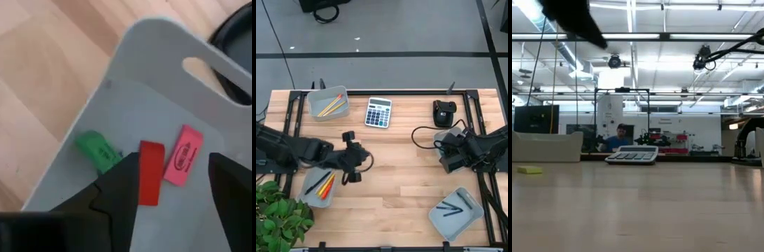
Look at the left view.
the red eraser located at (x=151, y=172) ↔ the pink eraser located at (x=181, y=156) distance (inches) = 1.3
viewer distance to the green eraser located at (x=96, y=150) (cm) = 16.9
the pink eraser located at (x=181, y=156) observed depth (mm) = 204
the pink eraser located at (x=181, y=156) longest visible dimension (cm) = 5.0
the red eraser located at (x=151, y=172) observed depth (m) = 0.185
